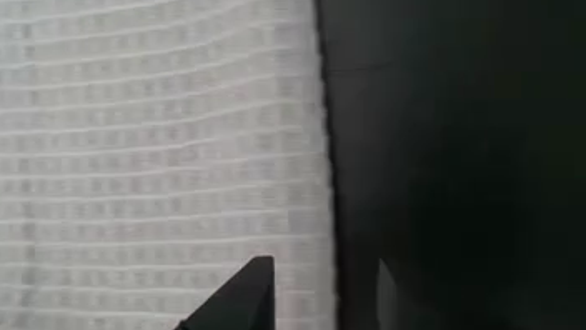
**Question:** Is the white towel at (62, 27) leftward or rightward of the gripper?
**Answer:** Left

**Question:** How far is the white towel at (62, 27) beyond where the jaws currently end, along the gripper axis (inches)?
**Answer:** About 3.7 in

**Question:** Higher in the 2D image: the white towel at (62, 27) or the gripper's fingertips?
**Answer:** The white towel at (62, 27)

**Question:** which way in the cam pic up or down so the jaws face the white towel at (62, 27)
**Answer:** Up

